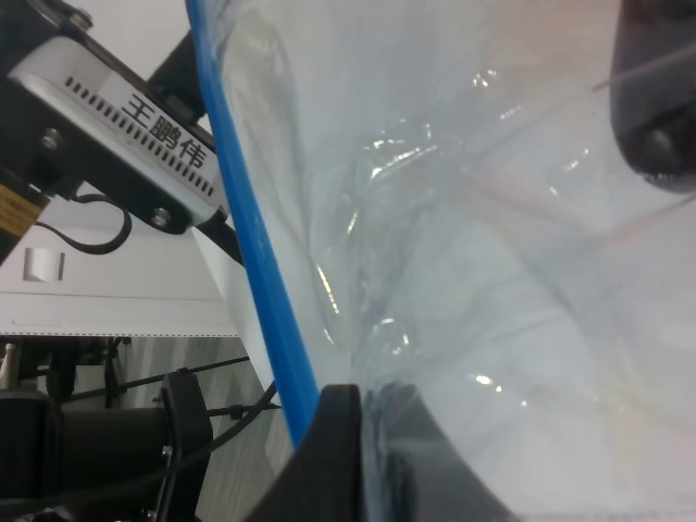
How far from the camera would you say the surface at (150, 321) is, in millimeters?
1617
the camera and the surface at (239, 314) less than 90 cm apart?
yes
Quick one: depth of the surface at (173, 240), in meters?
1.462
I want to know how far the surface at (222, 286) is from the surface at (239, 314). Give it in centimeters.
6.8
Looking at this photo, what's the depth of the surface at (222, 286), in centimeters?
68.2
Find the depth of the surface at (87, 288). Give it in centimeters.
150.4
